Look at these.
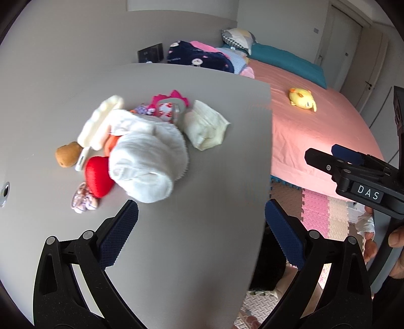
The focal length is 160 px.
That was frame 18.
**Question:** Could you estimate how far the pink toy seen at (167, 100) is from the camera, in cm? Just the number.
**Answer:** 17.3

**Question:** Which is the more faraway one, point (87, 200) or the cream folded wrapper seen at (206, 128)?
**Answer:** cream folded wrapper seen at (206, 128)

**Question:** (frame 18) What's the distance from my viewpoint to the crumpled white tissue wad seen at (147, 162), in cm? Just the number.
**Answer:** 11.8

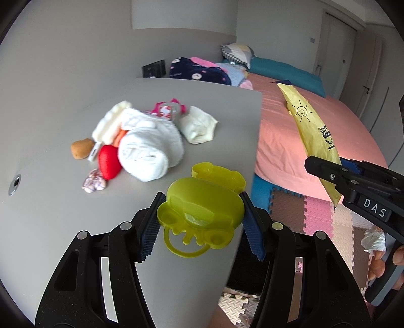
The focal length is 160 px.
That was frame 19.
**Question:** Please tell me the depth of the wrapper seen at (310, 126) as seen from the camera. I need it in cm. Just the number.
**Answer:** 11.9

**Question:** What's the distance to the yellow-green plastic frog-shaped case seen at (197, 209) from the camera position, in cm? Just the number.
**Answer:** 8.7

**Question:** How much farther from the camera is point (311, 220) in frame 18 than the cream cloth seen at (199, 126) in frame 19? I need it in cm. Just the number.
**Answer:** 62.4

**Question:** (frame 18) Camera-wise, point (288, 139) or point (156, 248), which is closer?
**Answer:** point (156, 248)

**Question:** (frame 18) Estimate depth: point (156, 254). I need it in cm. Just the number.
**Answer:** 12.4

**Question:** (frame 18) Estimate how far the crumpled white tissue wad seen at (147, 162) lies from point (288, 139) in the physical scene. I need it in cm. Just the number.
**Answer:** 85.8

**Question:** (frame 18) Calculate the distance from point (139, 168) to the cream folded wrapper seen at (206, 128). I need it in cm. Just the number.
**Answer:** 11.4

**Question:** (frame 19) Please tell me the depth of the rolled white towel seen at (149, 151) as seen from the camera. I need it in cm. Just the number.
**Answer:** 15.9

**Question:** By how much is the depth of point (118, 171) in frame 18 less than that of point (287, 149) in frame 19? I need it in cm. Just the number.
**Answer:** 70.6

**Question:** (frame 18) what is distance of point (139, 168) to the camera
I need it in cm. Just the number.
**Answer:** 11.5

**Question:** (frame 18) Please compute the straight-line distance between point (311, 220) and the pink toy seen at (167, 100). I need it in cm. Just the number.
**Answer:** 118.6

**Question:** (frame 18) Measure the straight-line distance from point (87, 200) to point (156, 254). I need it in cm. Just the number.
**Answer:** 9.8

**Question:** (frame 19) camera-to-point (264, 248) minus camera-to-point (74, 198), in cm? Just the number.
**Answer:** -9.7

